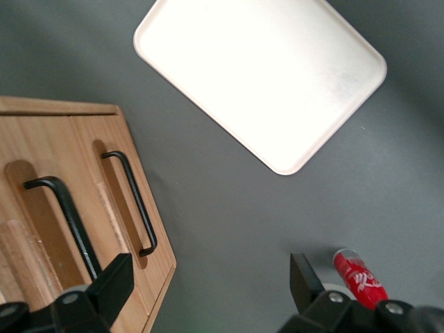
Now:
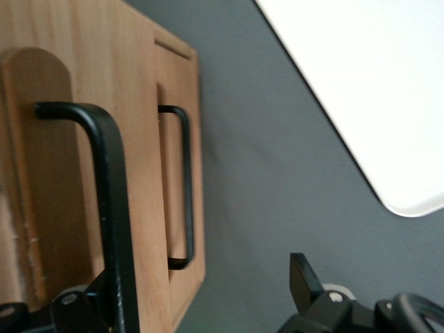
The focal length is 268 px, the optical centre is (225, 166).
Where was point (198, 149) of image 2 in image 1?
[142, 173]
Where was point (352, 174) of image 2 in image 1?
[249, 158]
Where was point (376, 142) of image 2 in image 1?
[255, 134]
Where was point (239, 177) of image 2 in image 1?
[177, 183]
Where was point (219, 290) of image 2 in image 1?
[190, 270]
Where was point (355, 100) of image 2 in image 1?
[233, 111]
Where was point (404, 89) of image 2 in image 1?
[260, 97]
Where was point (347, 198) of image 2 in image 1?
[251, 174]
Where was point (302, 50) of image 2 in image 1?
[189, 88]
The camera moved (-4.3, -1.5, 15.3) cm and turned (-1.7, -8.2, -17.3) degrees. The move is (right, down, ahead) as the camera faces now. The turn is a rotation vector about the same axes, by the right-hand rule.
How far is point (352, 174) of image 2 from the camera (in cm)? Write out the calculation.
In image 1: (249, 158)
Lens distortion: small
With the camera's turn undone = (249, 158) rotated by (1.7, 8.2, 17.3) degrees = (290, 163)
Disparity in x = 290 - 352 = -62 px
Pixels from centre = 290 - 225 = 65 px
Depth = (focal length * move right - pixels from centre * move ahead) / disparity = (268 * (-4.3) - 65 * 15.3) / (-62) = (-1152.4 - 994.5) / (-62) = -2146.9 / (-62) = 34.6 cm
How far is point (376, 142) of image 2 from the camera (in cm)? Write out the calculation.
In image 1: (255, 134)
Lens distortion: small
With the camera's turn undone = (255, 134) rotated by (1.7, 8.2, 17.3) degrees = (304, 142)
Disparity in x = 304 - 376 = -72 px
Pixels from centre = 304 - 225 = 79 px
Depth = (focal length * move right - pixels from centre * move ahead) / disparity = (268 * (-4.3) - 79 * 15.3) / (-72) = (-1152.4 - 1208.7) / (-72) = -2361.1 / (-72) = 32.8 cm
